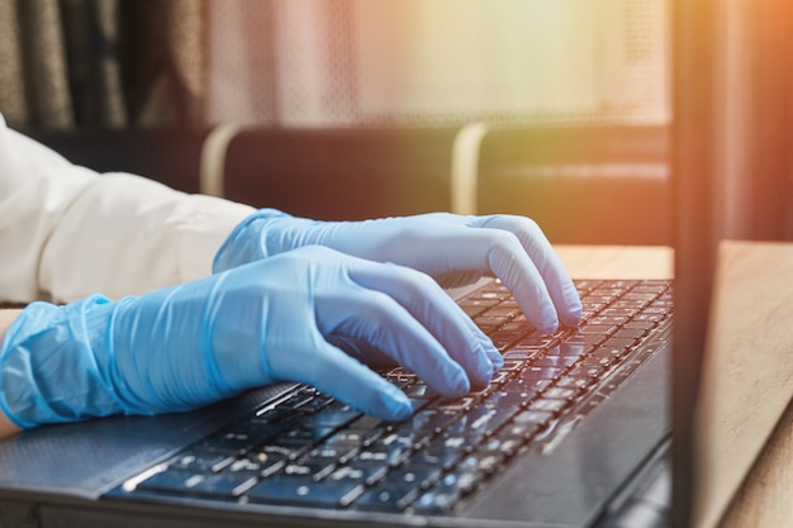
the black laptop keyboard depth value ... 700 millimeters
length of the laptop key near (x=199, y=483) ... 45 millimeters
